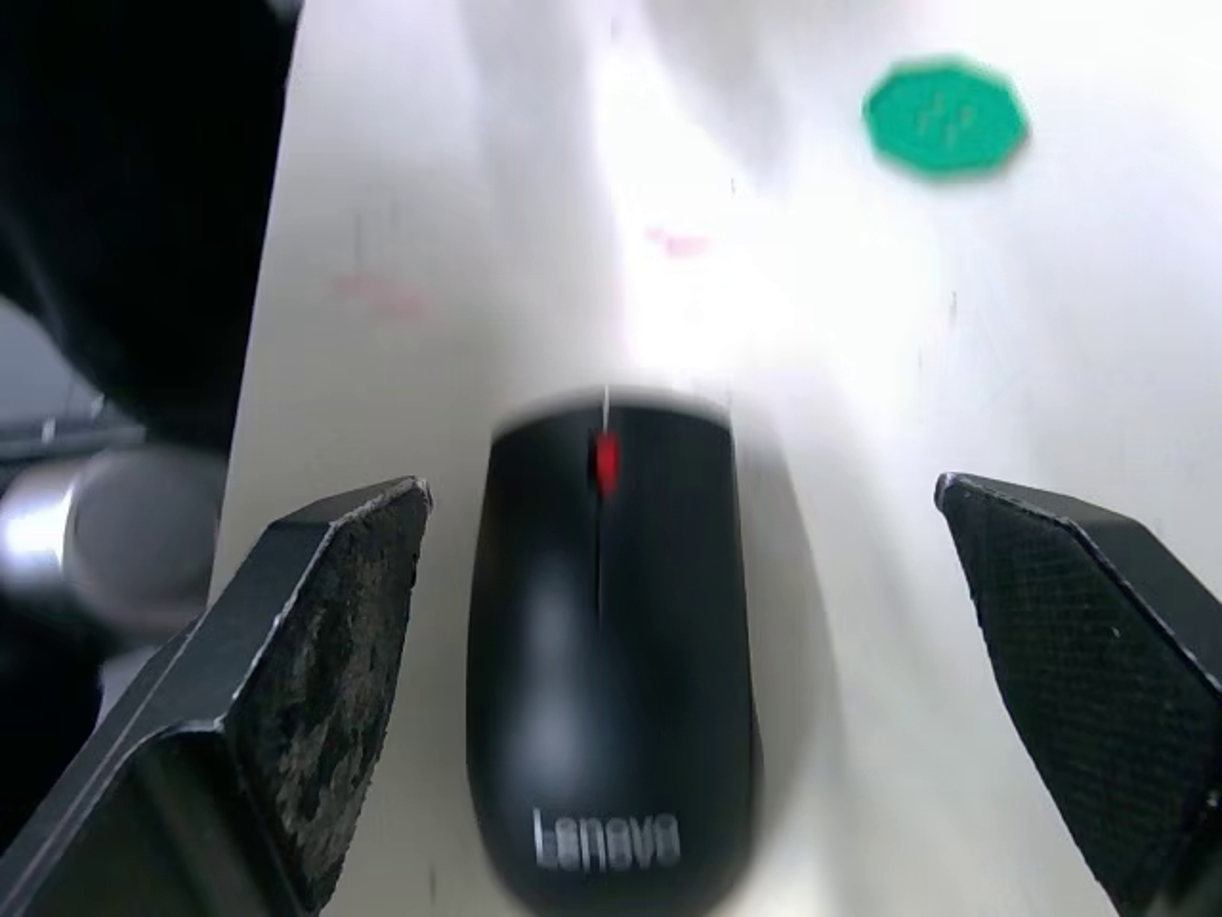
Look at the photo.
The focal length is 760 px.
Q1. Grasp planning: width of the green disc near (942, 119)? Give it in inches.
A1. 1.7 inches

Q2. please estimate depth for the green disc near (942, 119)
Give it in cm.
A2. 21.6 centimetres

